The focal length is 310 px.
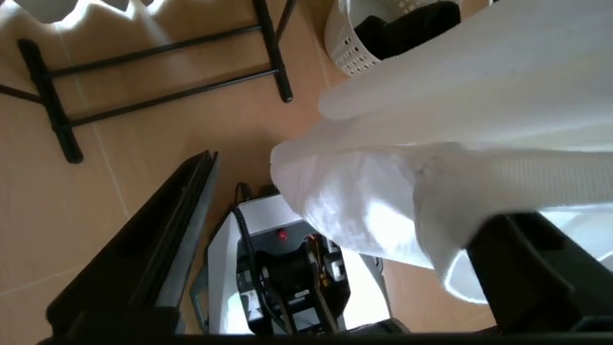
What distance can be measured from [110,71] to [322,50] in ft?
2.498

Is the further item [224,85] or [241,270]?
[224,85]

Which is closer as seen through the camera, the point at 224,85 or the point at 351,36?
the point at 351,36

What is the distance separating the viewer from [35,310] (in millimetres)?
1054

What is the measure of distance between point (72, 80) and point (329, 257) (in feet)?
3.416

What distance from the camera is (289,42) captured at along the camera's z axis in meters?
1.192

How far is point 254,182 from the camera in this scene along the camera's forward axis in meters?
1.182

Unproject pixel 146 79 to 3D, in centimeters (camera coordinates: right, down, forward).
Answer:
(-54.9, -32.7, 108.6)

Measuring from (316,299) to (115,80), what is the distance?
0.986 m

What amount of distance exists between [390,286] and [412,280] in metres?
0.110

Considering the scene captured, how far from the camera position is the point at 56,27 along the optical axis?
3.361 ft

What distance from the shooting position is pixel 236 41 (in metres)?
1.149

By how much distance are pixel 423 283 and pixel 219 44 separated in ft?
4.312

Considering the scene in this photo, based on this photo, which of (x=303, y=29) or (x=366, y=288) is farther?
(x=303, y=29)

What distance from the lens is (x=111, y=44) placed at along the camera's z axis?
1061 millimetres

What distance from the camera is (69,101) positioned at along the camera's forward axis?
1037 mm

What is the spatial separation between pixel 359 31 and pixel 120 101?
3.019 feet

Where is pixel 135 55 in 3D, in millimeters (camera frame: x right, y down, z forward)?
(-576, -404, 1067)

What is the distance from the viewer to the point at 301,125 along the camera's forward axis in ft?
3.980

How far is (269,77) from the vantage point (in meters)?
1.181

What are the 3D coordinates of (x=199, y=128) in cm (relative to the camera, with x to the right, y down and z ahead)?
(-37.6, -15.9, 113.3)
